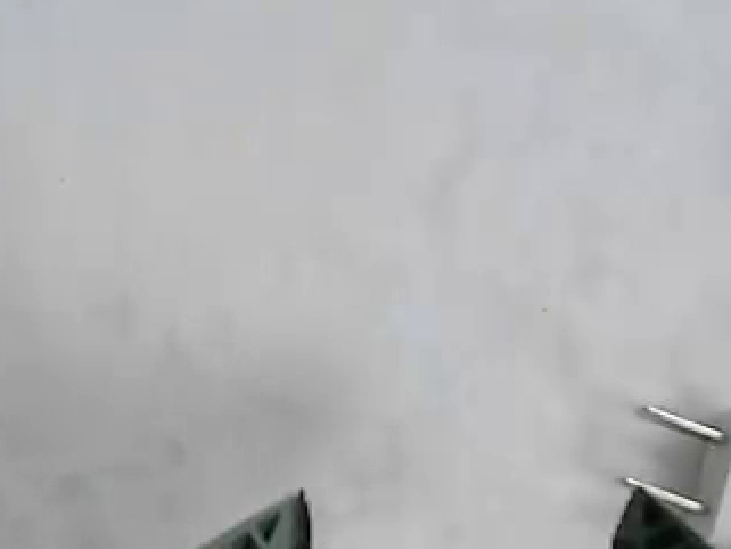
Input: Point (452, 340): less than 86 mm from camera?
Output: Nope.
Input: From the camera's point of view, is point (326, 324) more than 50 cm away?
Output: Nope.
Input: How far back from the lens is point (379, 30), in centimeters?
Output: 20.8 cm.
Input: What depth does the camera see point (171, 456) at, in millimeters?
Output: 191 mm.
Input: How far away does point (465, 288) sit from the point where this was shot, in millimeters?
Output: 195 mm.
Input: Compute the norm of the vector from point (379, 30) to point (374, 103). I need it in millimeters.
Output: 15 mm.
